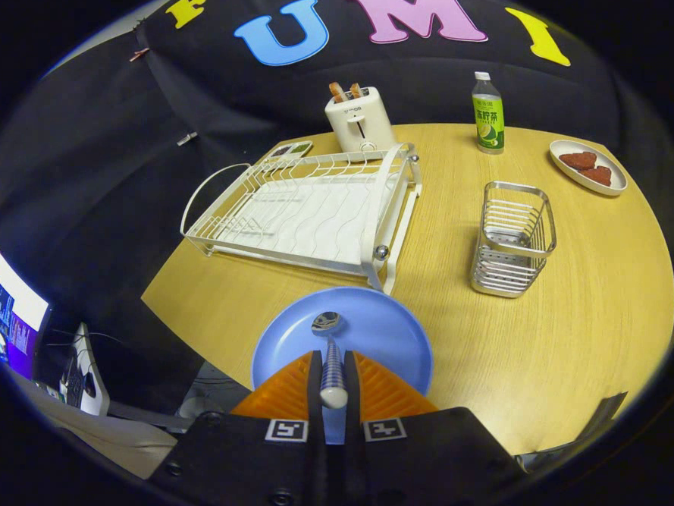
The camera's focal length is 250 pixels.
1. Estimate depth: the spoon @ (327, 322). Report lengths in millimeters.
Maybe 251 mm.
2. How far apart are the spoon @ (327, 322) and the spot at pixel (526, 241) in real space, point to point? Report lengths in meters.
I get 0.267 m.
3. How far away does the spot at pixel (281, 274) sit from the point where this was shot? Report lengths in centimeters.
Maybe 37.1 cm.
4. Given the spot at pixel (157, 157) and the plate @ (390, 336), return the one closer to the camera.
The plate @ (390, 336) is closer to the camera.
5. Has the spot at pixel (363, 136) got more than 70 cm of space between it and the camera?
nope
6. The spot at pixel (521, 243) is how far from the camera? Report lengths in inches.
9.8 in, roughly.
